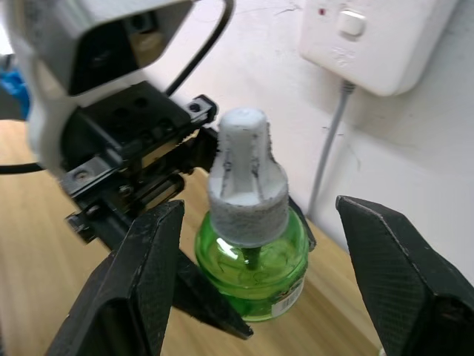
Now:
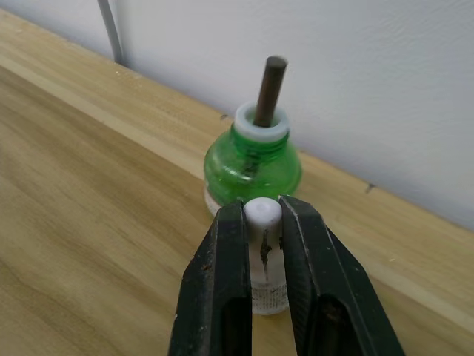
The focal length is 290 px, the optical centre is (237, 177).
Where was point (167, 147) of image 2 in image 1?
[347, 313]
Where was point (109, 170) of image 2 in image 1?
[315, 323]
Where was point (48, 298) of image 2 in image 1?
out of view
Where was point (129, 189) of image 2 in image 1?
[327, 342]
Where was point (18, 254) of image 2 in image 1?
out of view
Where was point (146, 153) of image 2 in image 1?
[334, 314]
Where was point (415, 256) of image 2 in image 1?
out of view
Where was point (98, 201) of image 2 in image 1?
[311, 346]
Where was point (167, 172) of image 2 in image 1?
[349, 334]
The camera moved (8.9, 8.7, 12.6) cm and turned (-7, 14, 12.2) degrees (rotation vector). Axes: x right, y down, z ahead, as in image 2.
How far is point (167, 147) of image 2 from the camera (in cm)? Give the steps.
In image 1: (347, 313)
Lens distortion: small
Corrected for the turn = (347, 313) rotated by (7, -14, -12.2) degrees = (288, 249)
Shift in x = 288 - 167 = 121 px
Pixels from centre = 288 - 237 = 51 px
Depth = (focal length · move right - pixels from centre · move ahead) / shift = (290 · 8.9 - 51 · 12.6) / 121 = (2581 - 642.6) / 121 = 1938.4 / 121 = 16.0 cm
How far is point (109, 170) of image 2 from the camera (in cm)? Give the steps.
In image 1: (315, 323)
Lens distortion: small
Corrected for the turn = (315, 323) rotated by (7, -14, -12.2) degrees = (263, 265)
Shift in x = 263 - 109 = 154 px
Pixels from centre = 263 - 237 = 26 px
Depth = (focal length · move right - pixels from centre · move ahead) / shift = (290 · 8.9 - 26 · 12.6) / 154 = (2581 - 327.6) / 154 = 2253.4 / 154 = 14.6 cm
